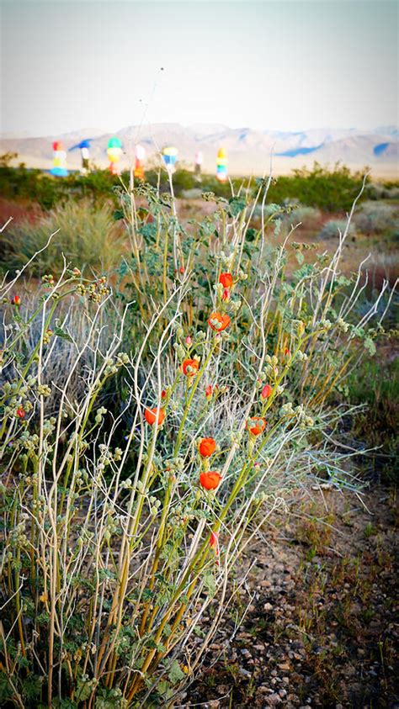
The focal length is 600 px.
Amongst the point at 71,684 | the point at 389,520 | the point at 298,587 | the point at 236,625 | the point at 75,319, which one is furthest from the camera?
the point at 75,319

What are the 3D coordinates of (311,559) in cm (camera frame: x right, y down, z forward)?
(36, 67, 194)

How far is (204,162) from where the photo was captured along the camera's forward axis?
827 inches

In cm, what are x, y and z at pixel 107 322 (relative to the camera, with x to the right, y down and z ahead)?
(-39, -14, 254)

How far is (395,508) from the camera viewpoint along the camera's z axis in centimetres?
221

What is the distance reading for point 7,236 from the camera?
6.42 meters

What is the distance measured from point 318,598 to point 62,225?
16.3 feet

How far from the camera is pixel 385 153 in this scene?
1838cm

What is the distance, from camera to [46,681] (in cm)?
117

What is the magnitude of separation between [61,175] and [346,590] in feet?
37.0

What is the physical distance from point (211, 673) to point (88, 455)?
1010 mm

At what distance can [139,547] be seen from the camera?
185 centimetres

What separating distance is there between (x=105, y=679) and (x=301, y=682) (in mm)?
557

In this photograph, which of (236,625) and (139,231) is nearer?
(236,625)

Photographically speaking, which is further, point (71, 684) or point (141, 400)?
point (141, 400)

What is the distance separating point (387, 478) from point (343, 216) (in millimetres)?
10575

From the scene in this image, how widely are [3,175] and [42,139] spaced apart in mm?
6938

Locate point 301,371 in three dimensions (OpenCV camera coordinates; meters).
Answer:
(0.42, 0.07, 2.46)

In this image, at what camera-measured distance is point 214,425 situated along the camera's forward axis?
2049 millimetres

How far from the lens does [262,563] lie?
1904mm

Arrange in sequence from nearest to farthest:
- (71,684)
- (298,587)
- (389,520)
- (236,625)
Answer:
1. (71,684)
2. (236,625)
3. (298,587)
4. (389,520)

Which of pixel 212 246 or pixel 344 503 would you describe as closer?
pixel 344 503

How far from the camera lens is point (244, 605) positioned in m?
1.71
